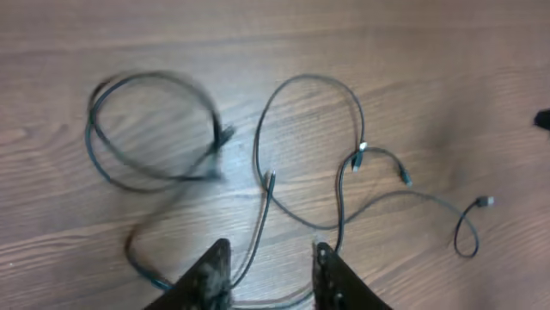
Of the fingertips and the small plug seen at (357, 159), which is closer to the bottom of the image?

the fingertips

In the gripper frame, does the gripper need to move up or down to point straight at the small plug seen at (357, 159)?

down

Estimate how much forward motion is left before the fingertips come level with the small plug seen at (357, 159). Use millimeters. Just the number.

311

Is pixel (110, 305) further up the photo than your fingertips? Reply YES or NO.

NO

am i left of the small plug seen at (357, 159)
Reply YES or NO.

YES

